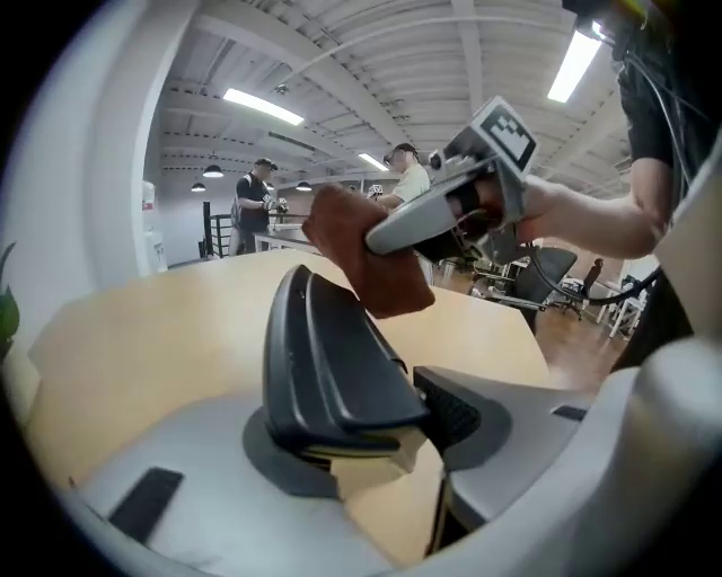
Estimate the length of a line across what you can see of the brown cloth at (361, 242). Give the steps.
True size ≈ 14.4 cm
Edge pixels: (319, 191), (418, 310)
Apparent size = √((418 − 319)² + (310 − 191)²) = 155 px
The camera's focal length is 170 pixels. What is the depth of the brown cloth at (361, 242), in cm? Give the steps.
Depth = focal length × true size ÷ apparent size = 170 × 14.4 ÷ 155 = 15.8 cm
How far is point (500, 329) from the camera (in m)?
0.294
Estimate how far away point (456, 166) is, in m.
0.131
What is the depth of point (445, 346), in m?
0.243
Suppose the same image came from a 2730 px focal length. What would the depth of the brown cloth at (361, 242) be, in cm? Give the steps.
Depth = focal length × true size ÷ apparent size = 2730 × 14.4 ÷ 155 = 253.6 cm
